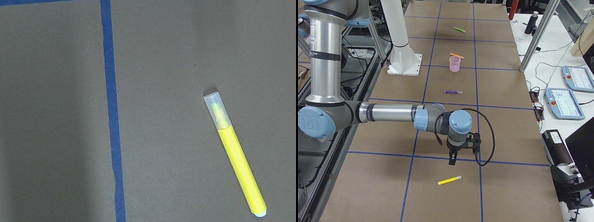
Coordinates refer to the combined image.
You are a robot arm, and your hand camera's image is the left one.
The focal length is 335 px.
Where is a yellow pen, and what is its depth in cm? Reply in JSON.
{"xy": [236, 154], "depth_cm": 34.0}
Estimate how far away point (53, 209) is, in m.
0.355
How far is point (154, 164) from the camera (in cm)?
35.0
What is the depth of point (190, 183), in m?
0.351
